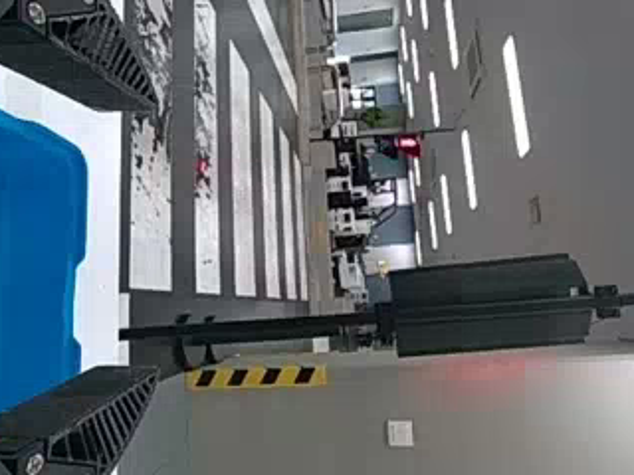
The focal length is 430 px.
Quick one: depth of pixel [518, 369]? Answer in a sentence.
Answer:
Pixel [518, 369] sits 215.0cm from the camera.
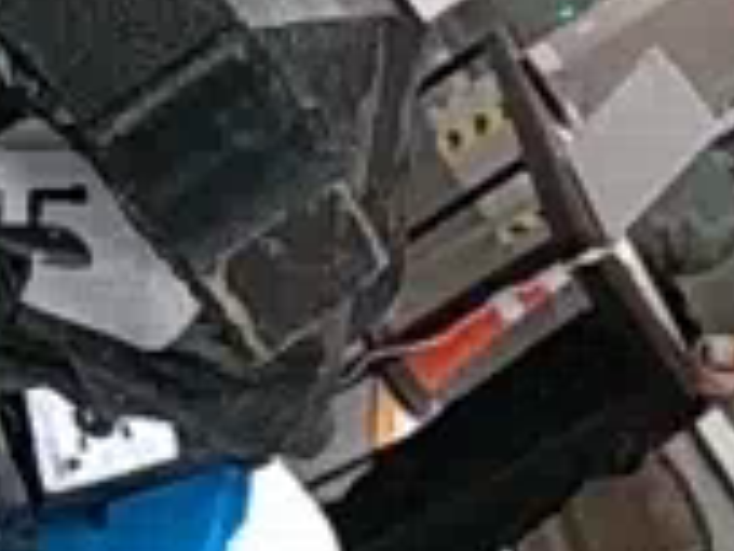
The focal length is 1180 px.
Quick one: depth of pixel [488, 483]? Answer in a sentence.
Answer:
Pixel [488, 483] sits 213.2cm from the camera.
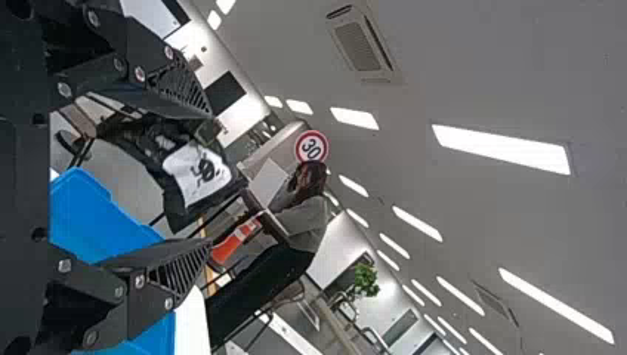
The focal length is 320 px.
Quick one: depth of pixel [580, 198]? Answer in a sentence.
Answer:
Pixel [580, 198] sits 237.8cm from the camera.
